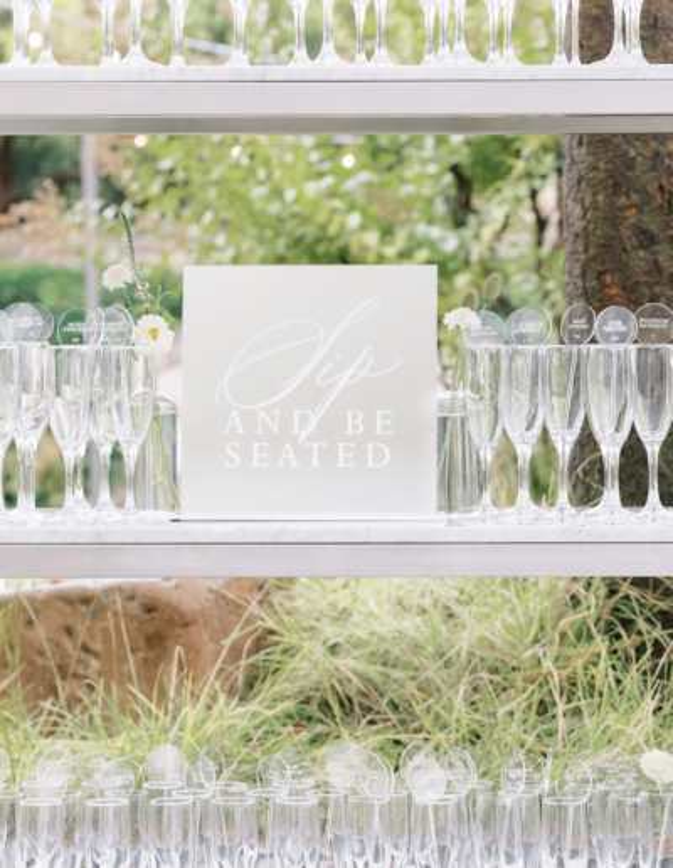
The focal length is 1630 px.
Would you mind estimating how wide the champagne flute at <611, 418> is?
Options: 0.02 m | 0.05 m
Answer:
0.05 m
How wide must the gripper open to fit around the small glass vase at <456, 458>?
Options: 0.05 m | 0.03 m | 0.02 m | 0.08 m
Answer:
0.05 m
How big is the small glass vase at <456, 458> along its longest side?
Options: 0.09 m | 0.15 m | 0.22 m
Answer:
0.15 m
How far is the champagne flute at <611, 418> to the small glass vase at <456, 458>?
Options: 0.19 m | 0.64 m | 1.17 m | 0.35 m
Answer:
0.19 m
